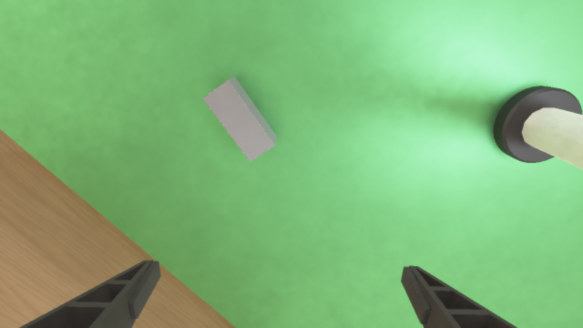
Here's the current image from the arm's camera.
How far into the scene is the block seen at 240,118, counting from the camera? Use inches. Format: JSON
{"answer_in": 13.6}
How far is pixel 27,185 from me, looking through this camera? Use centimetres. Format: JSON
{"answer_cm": 66.4}
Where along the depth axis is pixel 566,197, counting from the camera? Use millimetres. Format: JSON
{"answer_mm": 418}
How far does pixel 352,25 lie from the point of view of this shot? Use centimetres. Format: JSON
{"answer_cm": 34.7}
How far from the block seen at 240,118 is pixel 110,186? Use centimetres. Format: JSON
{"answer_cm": 21.4}
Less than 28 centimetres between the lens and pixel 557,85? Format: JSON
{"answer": false}
